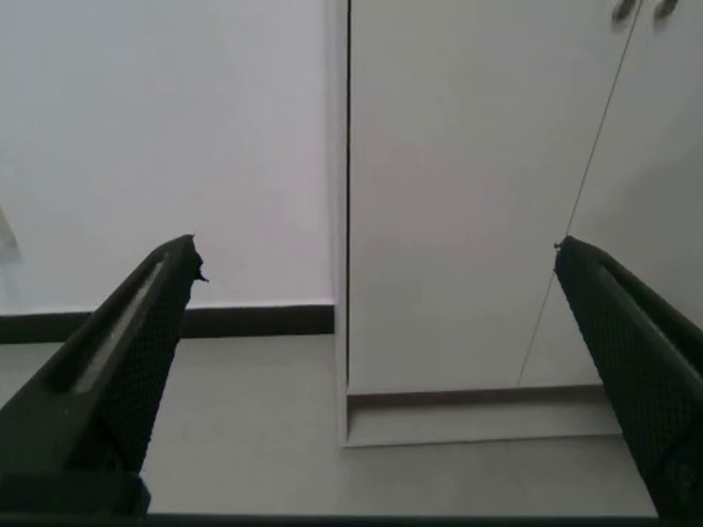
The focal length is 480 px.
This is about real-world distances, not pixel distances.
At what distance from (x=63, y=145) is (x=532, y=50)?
542 mm

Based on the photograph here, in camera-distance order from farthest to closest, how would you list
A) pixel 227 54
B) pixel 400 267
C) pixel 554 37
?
pixel 227 54 > pixel 400 267 > pixel 554 37

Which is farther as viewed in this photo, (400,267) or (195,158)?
(195,158)

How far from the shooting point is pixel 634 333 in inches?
3.83

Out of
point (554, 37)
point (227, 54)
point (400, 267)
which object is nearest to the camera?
point (554, 37)

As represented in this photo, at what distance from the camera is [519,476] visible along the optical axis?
2.012ft

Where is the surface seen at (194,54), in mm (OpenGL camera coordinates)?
(-181, 238, -539)

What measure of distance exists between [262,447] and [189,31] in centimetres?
51.5

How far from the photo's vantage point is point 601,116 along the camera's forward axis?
0.384m

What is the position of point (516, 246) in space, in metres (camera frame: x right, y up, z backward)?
(0.154, 0.016, -0.453)

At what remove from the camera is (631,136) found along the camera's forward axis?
0.395 meters

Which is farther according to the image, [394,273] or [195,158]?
[195,158]

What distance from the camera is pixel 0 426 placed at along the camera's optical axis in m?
0.069

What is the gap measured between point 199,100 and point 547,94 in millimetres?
391

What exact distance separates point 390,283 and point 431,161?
0.127 metres

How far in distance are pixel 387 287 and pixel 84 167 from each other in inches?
16.73

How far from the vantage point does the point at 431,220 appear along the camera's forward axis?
1.396 ft

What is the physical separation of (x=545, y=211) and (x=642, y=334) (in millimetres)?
362

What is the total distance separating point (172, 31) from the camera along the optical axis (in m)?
0.526

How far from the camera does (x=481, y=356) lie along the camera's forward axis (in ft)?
1.773

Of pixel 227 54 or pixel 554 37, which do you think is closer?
pixel 554 37

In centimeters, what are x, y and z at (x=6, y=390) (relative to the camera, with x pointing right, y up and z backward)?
(-50.6, -18.6, -67.5)

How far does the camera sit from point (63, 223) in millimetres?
637
